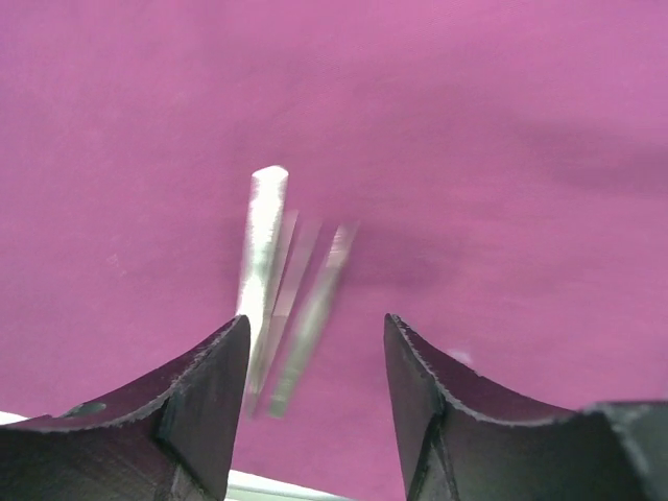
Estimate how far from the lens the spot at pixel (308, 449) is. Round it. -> Somewhere near 25 centimetres.
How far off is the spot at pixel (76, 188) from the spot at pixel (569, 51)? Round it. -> Estimated: 25 centimetres.
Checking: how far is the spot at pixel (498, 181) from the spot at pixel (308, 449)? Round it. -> Straight line: 19 centimetres.
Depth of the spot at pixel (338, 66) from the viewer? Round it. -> 18 centimetres from the camera.
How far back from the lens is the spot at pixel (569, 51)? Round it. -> I'd estimate 17 centimetres.
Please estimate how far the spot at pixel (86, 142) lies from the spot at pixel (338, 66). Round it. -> Somewhere around 14 centimetres.
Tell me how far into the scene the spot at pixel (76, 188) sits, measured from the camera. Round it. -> About 22 centimetres from the camera.
